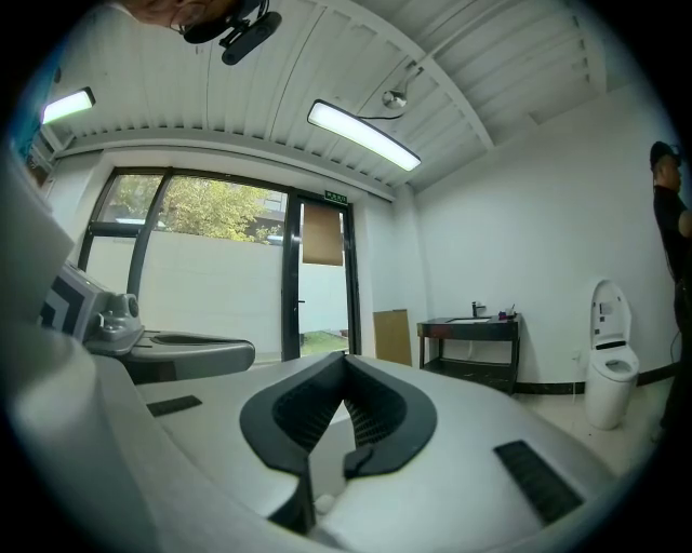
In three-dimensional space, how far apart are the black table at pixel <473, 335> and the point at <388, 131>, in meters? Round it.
2.24 m.
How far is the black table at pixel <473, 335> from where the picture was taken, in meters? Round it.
1.13 m.
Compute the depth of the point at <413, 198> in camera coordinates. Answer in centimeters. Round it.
232 cm.
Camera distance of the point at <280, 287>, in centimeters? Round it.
176 cm.
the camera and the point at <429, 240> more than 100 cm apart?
Yes.
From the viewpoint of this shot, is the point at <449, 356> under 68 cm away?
No.
